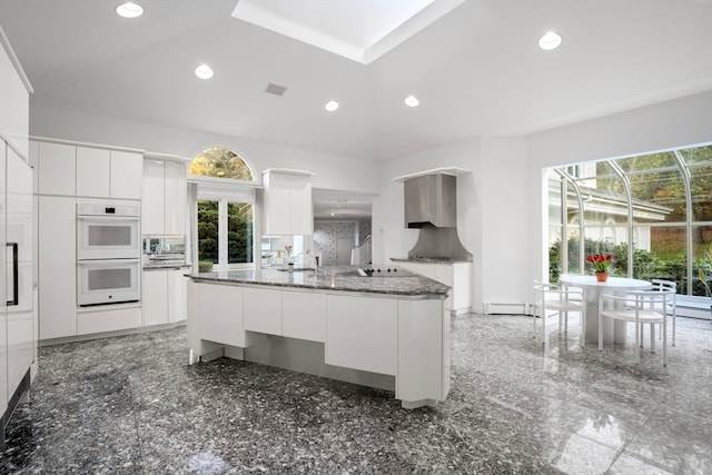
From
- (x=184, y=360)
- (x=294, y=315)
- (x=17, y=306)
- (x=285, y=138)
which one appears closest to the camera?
(x=17, y=306)

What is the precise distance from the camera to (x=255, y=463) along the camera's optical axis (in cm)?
186

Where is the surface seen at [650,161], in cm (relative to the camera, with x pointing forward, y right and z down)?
(647, 538, -138)

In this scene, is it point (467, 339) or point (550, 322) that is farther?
point (550, 322)

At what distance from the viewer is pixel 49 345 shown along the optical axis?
401 cm

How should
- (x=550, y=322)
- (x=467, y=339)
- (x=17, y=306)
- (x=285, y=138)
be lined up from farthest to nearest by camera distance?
(x=285, y=138) → (x=550, y=322) → (x=467, y=339) → (x=17, y=306)

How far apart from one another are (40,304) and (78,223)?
962 millimetres

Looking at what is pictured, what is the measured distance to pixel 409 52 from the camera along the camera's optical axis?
14.6 ft

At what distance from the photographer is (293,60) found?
14.7 feet

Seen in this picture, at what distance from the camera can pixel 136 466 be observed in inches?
72.4

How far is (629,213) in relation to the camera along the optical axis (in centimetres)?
671

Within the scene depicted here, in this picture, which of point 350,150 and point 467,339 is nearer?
point 467,339

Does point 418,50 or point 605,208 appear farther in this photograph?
point 605,208

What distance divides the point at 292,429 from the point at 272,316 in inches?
37.9

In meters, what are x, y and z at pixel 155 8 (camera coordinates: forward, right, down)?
(3.35, -1.90, -2.17)

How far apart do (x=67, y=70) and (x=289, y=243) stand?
378cm

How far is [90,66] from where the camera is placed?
3949 mm

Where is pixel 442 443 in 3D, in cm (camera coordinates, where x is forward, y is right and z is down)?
(204, 50, 118)

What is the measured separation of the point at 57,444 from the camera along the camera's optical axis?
205 cm

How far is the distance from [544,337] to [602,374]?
0.84m

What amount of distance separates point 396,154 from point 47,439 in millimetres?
6396

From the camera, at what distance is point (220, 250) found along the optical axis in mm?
5723

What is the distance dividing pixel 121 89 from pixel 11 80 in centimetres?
256
